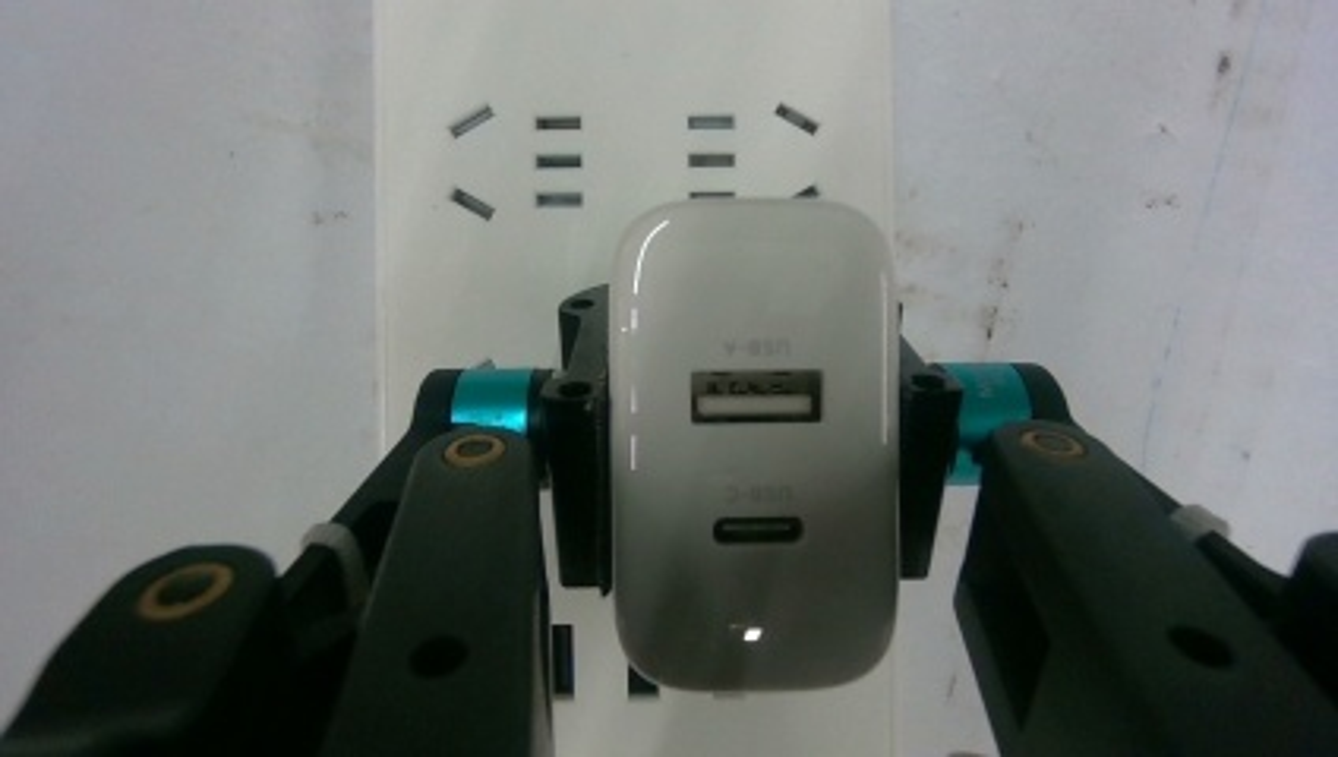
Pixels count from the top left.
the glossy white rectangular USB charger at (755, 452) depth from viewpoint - 7.4 cm.
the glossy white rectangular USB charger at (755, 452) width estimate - 3.1 cm.
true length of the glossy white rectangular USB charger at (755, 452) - 5.3 cm.
